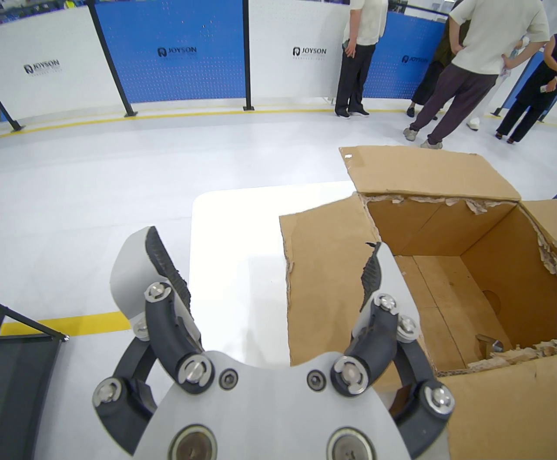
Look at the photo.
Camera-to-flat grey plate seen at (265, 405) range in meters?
Its depth is about 0.05 m.

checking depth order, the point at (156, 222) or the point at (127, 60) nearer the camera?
The point at (156, 222) is closer to the camera.

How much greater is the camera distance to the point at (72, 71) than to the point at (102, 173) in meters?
It's 0.35 m deeper.

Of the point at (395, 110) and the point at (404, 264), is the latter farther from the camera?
No.

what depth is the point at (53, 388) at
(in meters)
Close to 0.77 m.

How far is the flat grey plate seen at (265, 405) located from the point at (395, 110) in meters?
Around 3.91 m.

